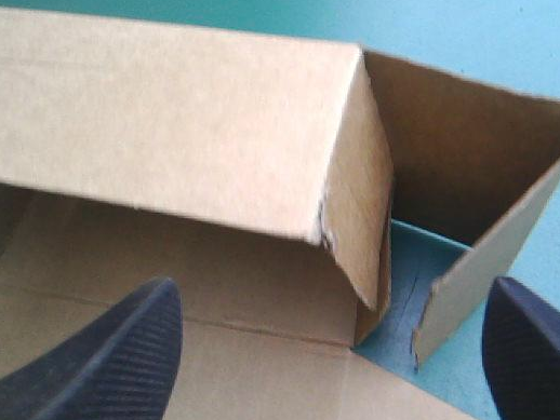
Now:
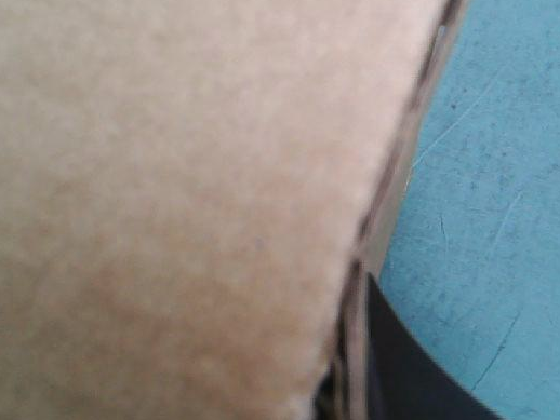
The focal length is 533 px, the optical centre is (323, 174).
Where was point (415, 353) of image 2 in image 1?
on the gripper
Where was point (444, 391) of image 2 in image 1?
on the gripper
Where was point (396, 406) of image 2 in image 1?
on the gripper
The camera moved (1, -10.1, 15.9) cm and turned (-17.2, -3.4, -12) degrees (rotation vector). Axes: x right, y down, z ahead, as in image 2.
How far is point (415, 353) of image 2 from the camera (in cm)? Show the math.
Same point in image 1: it moves with the camera, so can't triangulate
Estimated depth ~ 8.8 cm
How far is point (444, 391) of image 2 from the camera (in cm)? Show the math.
Same point in image 1: it moves with the camera, so can't triangulate
Estimated depth ~ 7.4 cm
